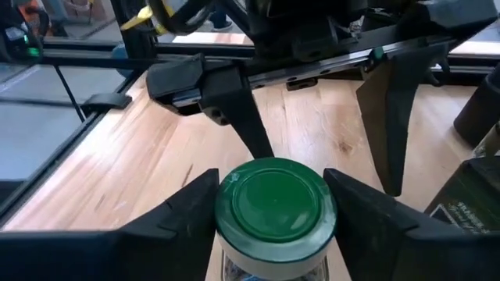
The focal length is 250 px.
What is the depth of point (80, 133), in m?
0.289
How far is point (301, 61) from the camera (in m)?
0.143
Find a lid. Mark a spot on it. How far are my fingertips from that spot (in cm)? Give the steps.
Where the fingertips would meet: at (273, 182), depth ≈ 10.9 cm
Lid: at (276, 211), depth ≈ 8.5 cm
Ahead = object depth - fingertip depth = 8.5 - 10.9 = -2.4 cm
Right of the fingertips ≈ -0.1 cm
Down from the fingertips ≈ 0.5 cm
Distance = sqrt(ahead^2 + right^2 + down^2) = sqrt((-2.4)^2 + (-0.1)^2 + 0.5^2) = 2.5 cm
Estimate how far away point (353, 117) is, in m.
0.307
